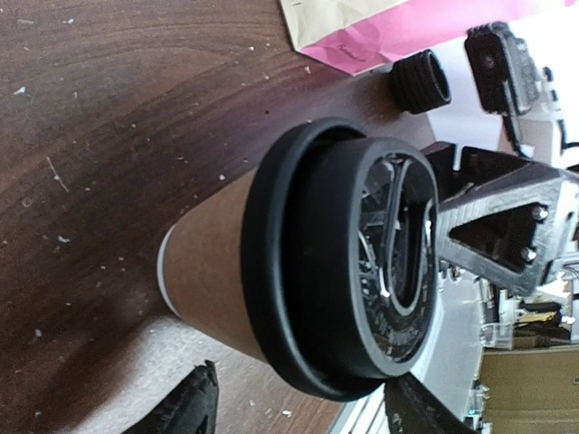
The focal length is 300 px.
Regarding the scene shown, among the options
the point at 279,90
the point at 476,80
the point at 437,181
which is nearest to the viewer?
the point at 476,80

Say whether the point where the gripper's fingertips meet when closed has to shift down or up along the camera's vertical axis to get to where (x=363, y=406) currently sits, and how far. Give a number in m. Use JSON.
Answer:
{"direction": "down", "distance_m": 0.114}

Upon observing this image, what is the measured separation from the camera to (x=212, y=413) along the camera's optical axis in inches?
3.40

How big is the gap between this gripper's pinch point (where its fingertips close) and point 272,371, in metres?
0.089

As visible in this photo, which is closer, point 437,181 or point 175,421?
point 175,421

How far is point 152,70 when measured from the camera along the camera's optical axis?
13.8 centimetres

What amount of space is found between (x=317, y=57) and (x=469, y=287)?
2.003 ft

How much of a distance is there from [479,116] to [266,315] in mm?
664

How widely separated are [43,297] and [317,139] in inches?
4.62

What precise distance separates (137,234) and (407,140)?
39.7cm

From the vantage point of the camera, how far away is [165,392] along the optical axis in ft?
0.396

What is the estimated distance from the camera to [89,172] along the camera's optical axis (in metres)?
0.110

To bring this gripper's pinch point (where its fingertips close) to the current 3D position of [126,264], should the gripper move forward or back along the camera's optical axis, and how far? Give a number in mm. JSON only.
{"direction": "forward", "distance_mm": 26}

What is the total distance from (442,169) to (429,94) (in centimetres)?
25.2

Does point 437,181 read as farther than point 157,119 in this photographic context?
Yes

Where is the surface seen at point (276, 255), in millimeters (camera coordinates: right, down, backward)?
(-4, 6, -60)

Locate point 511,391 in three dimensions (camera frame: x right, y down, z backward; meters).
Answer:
(1.871, 1.447, -1.944)

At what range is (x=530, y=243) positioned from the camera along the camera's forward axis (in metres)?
0.118

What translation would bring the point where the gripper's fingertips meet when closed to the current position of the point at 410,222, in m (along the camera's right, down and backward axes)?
(0.036, -0.053, -0.003)

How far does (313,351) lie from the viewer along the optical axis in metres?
0.064

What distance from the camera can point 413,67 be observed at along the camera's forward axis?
36.6cm

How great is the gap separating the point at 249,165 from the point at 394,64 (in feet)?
1.116

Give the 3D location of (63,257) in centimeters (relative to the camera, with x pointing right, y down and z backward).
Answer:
(-9.5, 1.3, -9.8)

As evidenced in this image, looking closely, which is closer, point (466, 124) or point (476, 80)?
point (476, 80)

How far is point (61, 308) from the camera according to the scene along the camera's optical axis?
94mm

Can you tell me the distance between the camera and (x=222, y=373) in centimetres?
14.6

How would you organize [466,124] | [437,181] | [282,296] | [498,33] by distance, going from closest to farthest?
[282,296] < [498,33] < [437,181] < [466,124]
